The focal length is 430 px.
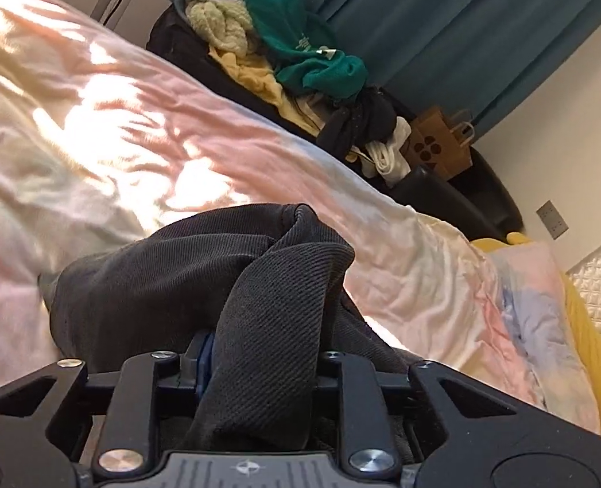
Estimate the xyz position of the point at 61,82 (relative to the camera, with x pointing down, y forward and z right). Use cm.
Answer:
(-17.1, 37.7, -24.8)

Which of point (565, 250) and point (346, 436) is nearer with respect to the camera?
point (346, 436)

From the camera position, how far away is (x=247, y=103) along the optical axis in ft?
3.876

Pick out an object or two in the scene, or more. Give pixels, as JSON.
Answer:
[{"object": "dark charcoal garment", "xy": [210, 276]}]

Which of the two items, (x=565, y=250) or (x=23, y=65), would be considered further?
(x=565, y=250)

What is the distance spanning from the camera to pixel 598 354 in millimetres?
1039

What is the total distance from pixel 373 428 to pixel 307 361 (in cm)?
3.1

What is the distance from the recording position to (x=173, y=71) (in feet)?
1.755

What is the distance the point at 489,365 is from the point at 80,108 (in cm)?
81.8

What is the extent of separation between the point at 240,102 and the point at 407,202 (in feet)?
1.992

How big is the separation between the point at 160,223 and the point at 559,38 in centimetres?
218.5

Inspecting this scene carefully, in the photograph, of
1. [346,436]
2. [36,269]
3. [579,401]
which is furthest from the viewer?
[579,401]

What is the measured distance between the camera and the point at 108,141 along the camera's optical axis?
388 millimetres

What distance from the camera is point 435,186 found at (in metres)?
1.288

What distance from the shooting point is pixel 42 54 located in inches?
14.52

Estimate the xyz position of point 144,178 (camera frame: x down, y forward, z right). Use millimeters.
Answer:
(-64, 398, -152)

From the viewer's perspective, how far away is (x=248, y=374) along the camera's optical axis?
0.096m

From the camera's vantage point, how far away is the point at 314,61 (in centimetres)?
128.2
